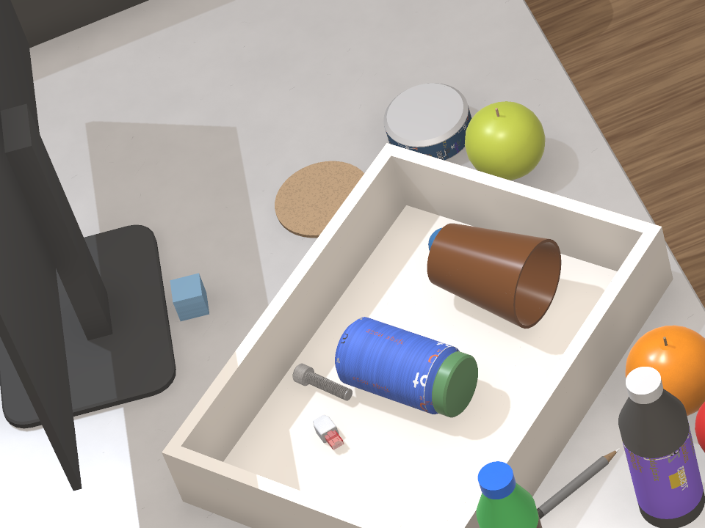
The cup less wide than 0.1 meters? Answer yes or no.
Yes.
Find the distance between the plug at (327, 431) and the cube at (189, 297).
Approx. 0.22 meters.
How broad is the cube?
Approx. 0.03 meters.
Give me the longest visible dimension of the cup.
Approx. 0.12 meters.
